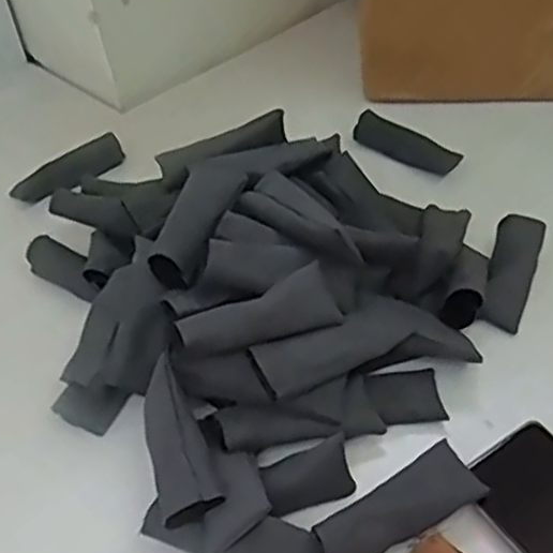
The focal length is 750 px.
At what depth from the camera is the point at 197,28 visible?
81.0 cm

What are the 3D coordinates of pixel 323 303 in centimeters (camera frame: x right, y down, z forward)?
(3.1, 1.8, 48.3)

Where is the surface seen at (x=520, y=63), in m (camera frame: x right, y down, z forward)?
(0.251, -0.219, 0.753)

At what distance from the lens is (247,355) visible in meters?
0.462

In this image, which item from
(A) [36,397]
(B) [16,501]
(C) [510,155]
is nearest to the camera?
(B) [16,501]

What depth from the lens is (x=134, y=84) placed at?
2.617 feet

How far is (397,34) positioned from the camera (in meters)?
0.764

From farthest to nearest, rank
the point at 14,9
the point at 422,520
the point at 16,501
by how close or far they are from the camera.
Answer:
the point at 14,9 → the point at 16,501 → the point at 422,520

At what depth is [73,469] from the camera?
1.622 ft

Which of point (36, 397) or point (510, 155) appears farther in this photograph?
point (510, 155)

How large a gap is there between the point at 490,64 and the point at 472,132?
0.121 m

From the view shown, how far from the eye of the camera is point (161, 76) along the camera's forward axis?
32.12 inches

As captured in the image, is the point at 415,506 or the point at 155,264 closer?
the point at 415,506

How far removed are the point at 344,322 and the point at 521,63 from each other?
41.7 centimetres

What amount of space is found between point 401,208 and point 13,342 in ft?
1.074

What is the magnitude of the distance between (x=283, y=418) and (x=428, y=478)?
9.5 centimetres

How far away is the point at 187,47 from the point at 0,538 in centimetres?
54.1

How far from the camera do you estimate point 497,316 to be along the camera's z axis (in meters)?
0.551

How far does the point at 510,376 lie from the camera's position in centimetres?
51.1

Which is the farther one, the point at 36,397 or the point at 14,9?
the point at 14,9

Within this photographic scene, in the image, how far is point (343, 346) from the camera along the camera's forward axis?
470 mm

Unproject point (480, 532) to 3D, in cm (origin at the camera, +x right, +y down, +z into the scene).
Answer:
(12.1, 15.1, 43.3)

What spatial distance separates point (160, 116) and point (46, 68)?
0.676 ft
